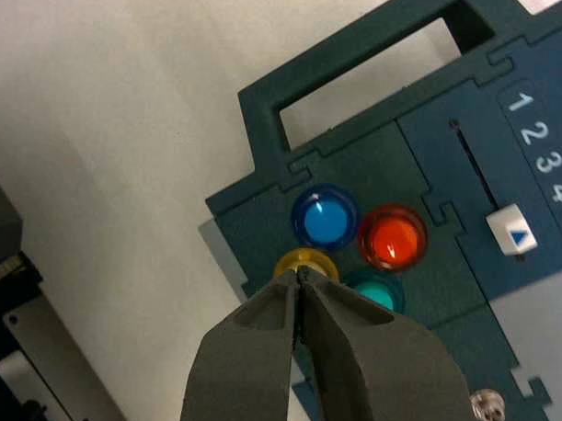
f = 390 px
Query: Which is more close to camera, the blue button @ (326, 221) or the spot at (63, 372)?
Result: The blue button @ (326, 221).
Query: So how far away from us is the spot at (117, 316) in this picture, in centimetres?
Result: I'd say 31.5 centimetres.
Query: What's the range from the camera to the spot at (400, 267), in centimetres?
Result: I'd say 19.0 centimetres.
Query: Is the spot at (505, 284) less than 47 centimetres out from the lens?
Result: yes
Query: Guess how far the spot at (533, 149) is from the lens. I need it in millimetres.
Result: It's 181 millimetres away.
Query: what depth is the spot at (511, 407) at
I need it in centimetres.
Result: 20.4 centimetres, roughly.
